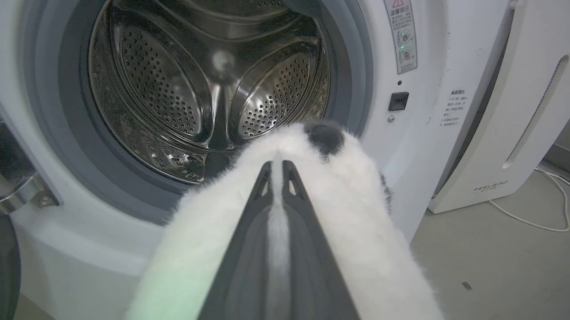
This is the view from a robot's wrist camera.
1. From the spot at [477, 75], how far is the spot at [458, 205] (centimeters)?
65.4
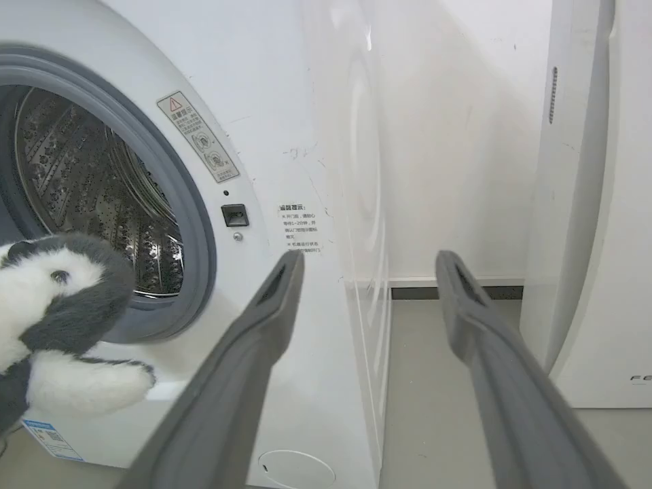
2. From the spot at [589, 305], how far is the spot at [633, 136] (centimeters)?
23.7
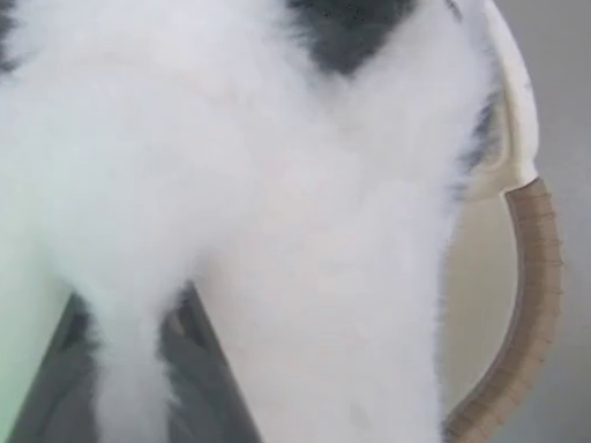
3. From the spot at [548, 312], how far is the spot at [584, 300] (centimeters)?
21.8
